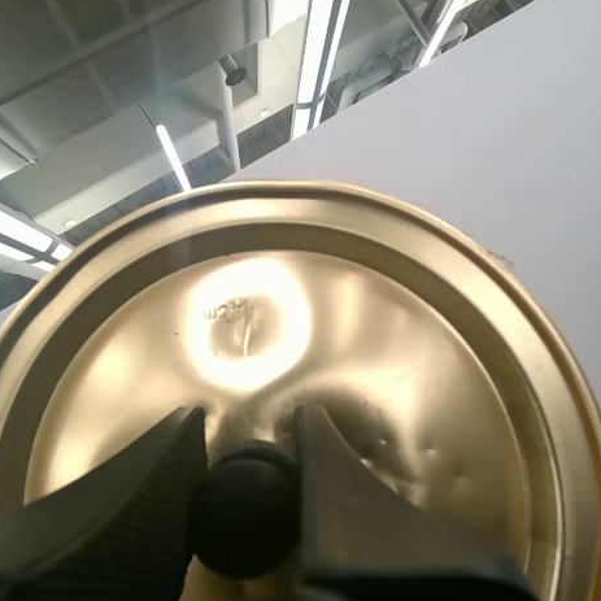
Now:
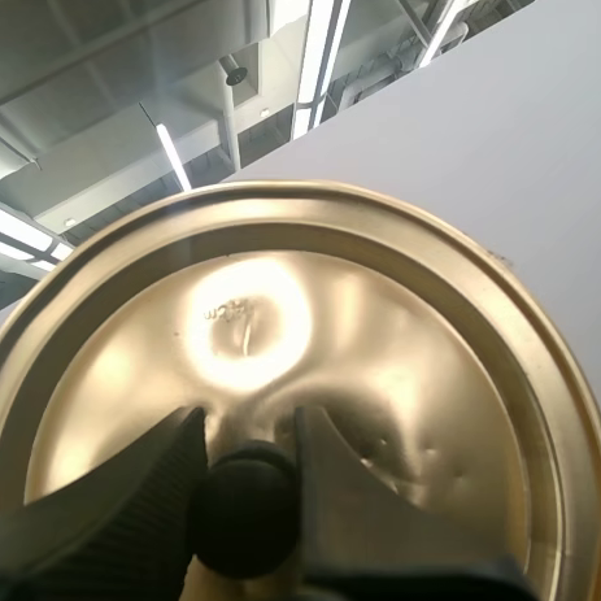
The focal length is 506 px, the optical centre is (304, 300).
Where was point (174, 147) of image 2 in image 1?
[174, 147]
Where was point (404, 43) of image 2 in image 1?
[403, 43]
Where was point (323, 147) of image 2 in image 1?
[323, 146]
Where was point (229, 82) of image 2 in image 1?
[228, 82]
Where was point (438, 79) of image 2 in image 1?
[437, 78]
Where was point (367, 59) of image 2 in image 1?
[367, 58]
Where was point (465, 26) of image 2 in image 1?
[464, 26]
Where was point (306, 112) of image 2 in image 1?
[306, 112]
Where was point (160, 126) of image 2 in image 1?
[159, 127]
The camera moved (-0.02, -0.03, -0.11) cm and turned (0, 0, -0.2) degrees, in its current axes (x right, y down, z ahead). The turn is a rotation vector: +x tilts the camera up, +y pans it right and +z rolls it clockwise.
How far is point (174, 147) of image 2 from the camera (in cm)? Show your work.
In image 1: (174, 147)
Lens distortion: small
Without the rotation = (174, 147) rotated by (0, 0, 0.2) degrees = (175, 147)
Disparity in x = 175 - 174 = 1 px, too small to triangulate
Depth by eye ≈ 225.3 cm
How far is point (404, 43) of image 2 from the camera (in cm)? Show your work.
In image 1: (403, 43)
Lens distortion: small
Without the rotation = (403, 43) rotated by (0, 0, 0.2) degrees = (404, 43)
Disparity in x = 404 - 404 = 0 px, too small to triangulate
Depth by eye ≈ 248.7 cm
